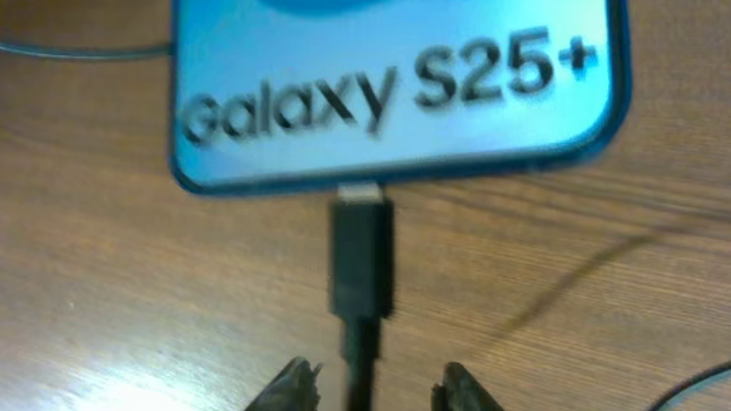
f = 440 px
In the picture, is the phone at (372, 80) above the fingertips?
Yes.
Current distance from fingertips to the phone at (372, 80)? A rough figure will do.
6 centimetres.
